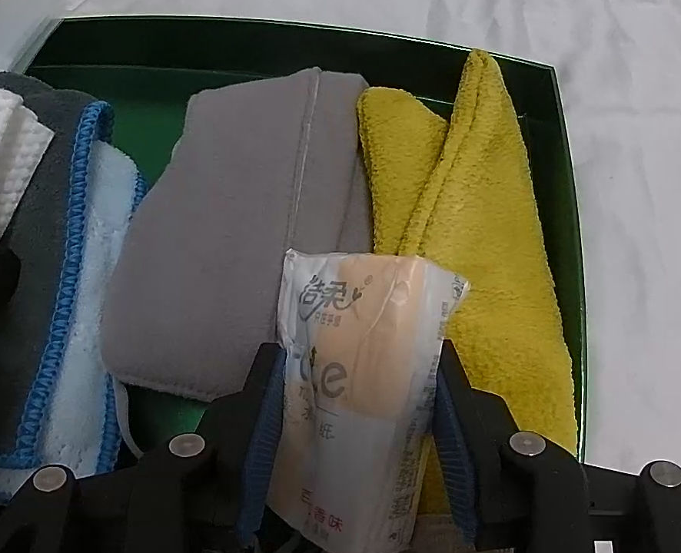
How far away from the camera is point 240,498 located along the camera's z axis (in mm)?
68

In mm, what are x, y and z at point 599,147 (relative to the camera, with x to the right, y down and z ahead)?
(99, -48, 159)

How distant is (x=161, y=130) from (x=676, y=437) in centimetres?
20.6

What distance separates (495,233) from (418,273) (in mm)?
38

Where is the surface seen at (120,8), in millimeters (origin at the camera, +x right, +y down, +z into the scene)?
(-105, -121, 180)

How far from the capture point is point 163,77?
17.5cm

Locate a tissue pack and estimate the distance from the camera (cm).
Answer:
(364, 363), 9.4 cm

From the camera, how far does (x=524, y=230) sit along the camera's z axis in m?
0.123

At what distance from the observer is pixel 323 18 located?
0.591 feet

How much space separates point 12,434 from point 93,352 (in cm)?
3.4

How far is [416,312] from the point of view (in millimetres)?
92

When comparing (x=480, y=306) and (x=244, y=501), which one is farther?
(x=480, y=306)

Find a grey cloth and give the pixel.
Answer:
(234, 233)

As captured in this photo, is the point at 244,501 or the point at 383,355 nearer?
the point at 244,501

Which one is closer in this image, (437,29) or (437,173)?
(437,173)

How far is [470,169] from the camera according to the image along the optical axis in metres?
0.122

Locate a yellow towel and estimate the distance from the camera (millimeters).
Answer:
(470,233), 117 millimeters

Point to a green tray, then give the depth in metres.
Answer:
(566, 187), 0.143 metres

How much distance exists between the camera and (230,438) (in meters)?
0.079

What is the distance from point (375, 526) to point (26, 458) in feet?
0.287

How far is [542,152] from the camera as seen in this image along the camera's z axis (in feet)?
0.526
